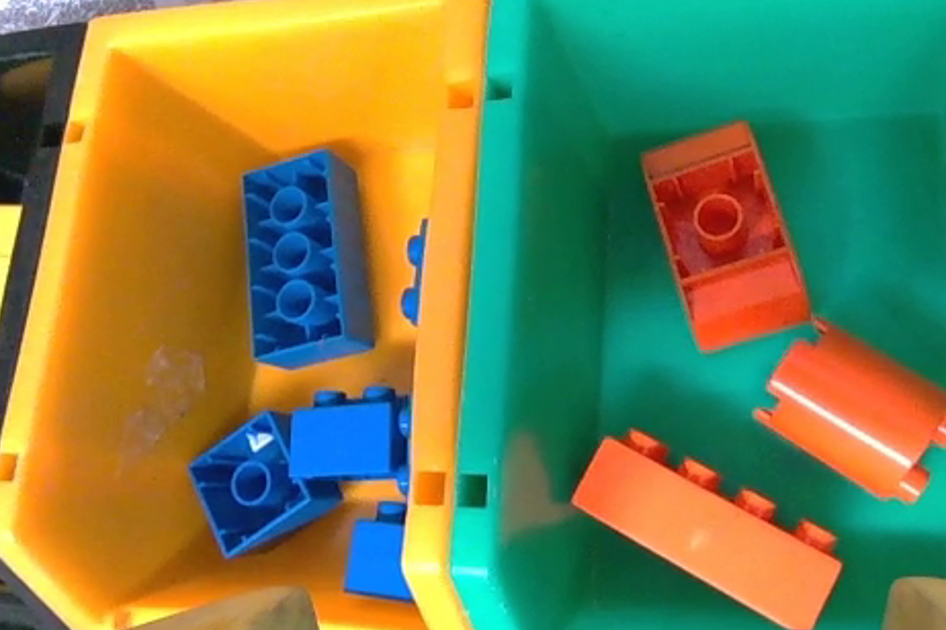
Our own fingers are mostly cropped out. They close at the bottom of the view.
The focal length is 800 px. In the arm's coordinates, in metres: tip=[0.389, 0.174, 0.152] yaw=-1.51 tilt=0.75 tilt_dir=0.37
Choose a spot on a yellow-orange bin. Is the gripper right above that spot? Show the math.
Yellow-orange bin: pixel (138, 369)
Going straight down, the gripper lands at: (715, 576)
Offset right in the picture ≈ -0.155 m
Offset up in the picture ≈ 0.057 m
Picture right, in the arm's axes = (cos(yaw), sin(yaw)) = (cos(-1.51), sin(-1.51)) = (0.061, -0.998)
Picture up, in the arm's axes = (-sin(yaw), cos(yaw)) = (0.998, 0.061)
Move = offset right * picture right + offset up * picture up = -0.155 * (0.061, -0.998) + 0.057 * (0.998, 0.061) = (0.047, 0.158) m
New position = tip + move = (0.389, 0.174) + (0.047, 0.158) = (0.436, 0.332) m
Length of the move = sqrt(0.047^2 + 0.158^2) = 0.165 m
Lined up (within 0.02 m)? 0.165 >= 0.02, so no
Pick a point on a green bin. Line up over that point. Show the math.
Green bin: pixel (893, 46)
Going straight down, the gripper lands at: (715, 576)
Offset right in the picture ≈ 0.053 m
Offset up in the picture ≈ 0.124 m
Picture right, in the arm's axes = (cos(yaw), sin(yaw)) = (cos(-1.51), sin(-1.51)) = (0.061, -0.998)
Picture up, in the arm's axes = (-sin(yaw), cos(yaw)) = (0.998, 0.061)
Move = offset right * picture right + offset up * picture up = 0.053 * (0.061, -0.998) + 0.124 * (0.998, 0.061) = (0.127, -0.045) m
New position = tip + move = (0.389, 0.174) + (0.127, -0.045) = (0.516, 0.129) m
Length of the move = sqrt(0.127^2 + (-0.045)^2) = 0.135 m
Lined up before the move (within 0.02 m)? 0.135 >= 0.02, so no
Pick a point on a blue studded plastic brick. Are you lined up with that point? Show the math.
Blue studded plastic brick: pixel (310, 305)
Going straight down, the gripper lands at: (715, 576)
Offset right in the picture ≈ -0.124 m
Offset up in the picture ≈ 0.082 m
Picture right, in the arm's axes = (cos(yaw), sin(yaw)) = (cos(-1.51), sin(-1.51)) = (0.061, -0.998)
Picture up, in the arm's axes = (-sin(yaw), cos(yaw)) = (0.998, 0.061)
Move = offset right * picture right + offset up * picture up = -0.124 * (0.061, -0.998) + 0.082 * (0.998, 0.061) = (0.074, 0.129) m
New position = tip + move = (0.389, 0.174) + (0.074, 0.129) = (0.463, 0.303) m
Length of the move = sqrt(0.074^2 + 0.129^2) = 0.149 m
Lined up (within 0.02 m)? 0.149 >= 0.02, so no
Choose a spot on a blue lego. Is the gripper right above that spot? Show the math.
Blue lego: pixel (373, 571)
Going straight down, the gripper lands at: (715, 576)
Offset right in the picture ≈ -0.089 m
Offset up in the picture ≈ 0.001 m
Picture right, in the arm's axes = (cos(yaw), sin(yaw)) = (cos(-1.51), sin(-1.51)) = (0.061, -0.998)
Picture up, in the arm's axes = (-sin(yaw), cos(yaw)) = (0.998, 0.061)
Move = offset right * picture right + offset up * picture up = -0.089 * (0.061, -0.998) + 0.001 * (0.998, 0.061) = (-0.004, 0.089) m
New position = tip + move = (0.389, 0.174) + (-0.004, 0.089) = (0.385, 0.263) m
Length of the move = sqrt((-0.004)^2 + 0.089^2) = 0.089 m
Lined up (within 0.02 m)? 0.089 >= 0.02, so no
